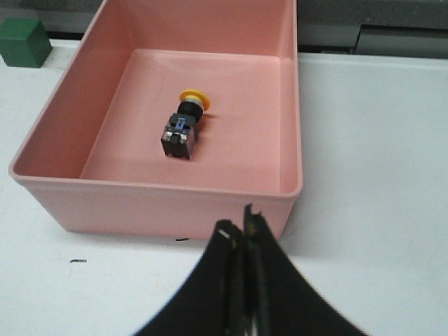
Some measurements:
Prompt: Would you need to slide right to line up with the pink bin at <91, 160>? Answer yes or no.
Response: No

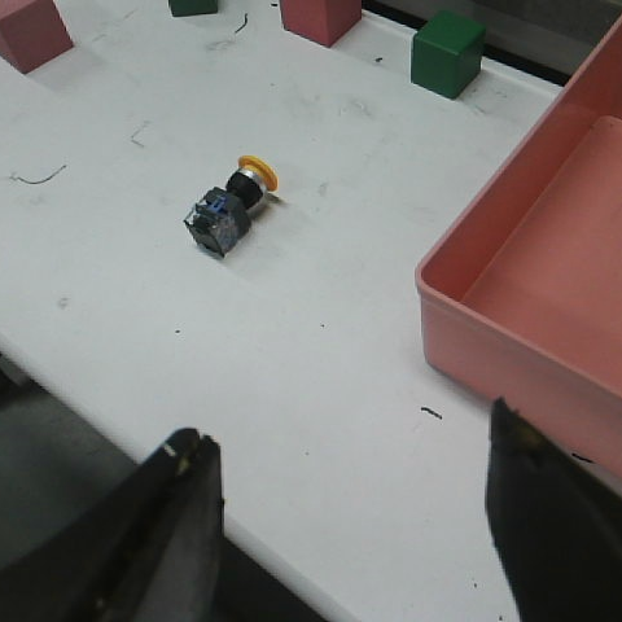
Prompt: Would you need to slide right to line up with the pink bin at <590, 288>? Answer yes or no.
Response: Yes

